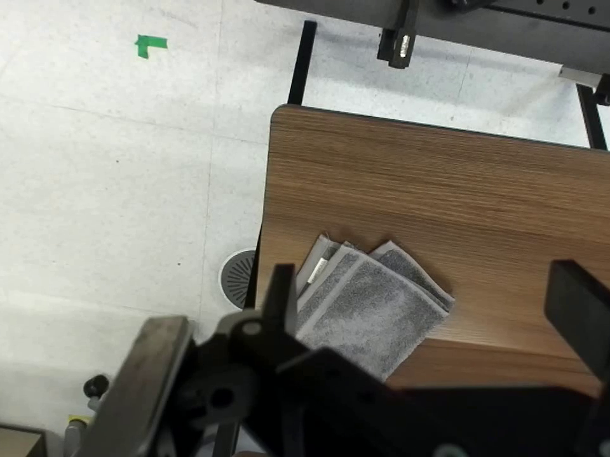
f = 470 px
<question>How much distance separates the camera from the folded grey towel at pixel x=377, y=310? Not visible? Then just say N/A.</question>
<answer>Approximately 62.4cm.</answer>
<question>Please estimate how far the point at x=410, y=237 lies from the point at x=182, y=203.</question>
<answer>Approximately 91.5cm.</answer>
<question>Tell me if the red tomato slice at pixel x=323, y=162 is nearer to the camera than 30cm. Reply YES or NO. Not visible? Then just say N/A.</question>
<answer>N/A</answer>
